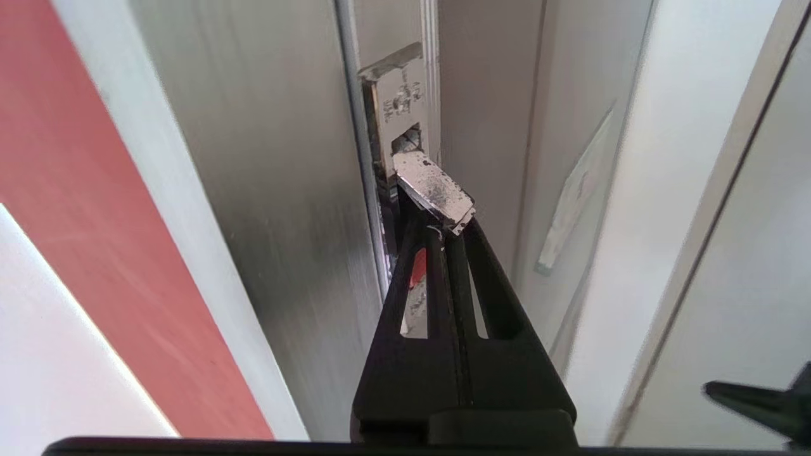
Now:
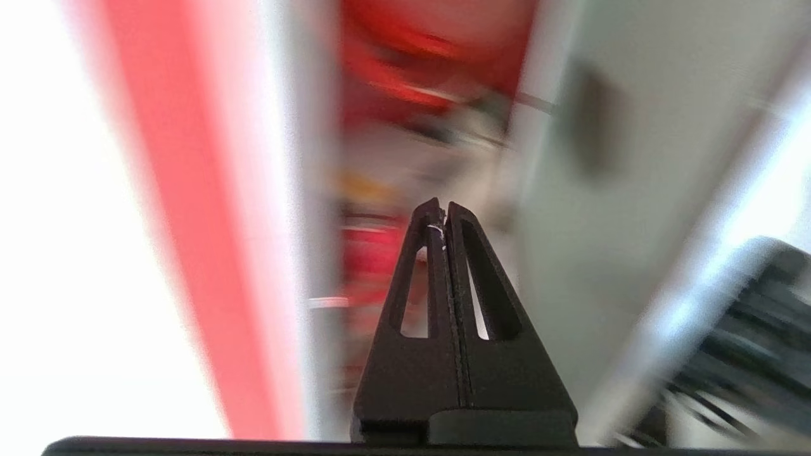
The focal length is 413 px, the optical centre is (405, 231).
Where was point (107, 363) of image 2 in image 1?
out of view
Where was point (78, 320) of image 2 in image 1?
out of view
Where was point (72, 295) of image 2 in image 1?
out of view
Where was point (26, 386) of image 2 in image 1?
out of view
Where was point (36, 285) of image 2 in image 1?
out of view
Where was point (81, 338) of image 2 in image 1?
out of view
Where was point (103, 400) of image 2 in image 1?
out of view
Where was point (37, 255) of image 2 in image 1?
out of view
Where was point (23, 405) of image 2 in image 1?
out of view
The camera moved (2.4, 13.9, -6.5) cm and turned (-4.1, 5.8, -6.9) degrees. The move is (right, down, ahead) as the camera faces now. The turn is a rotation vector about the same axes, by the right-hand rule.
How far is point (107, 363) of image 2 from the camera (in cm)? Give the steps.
In image 1: out of view, so can't triangulate
Estimated depth ≈ 41.0 cm
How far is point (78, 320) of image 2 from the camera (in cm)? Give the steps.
In image 1: out of view, so can't triangulate
Estimated depth ≈ 37.6 cm
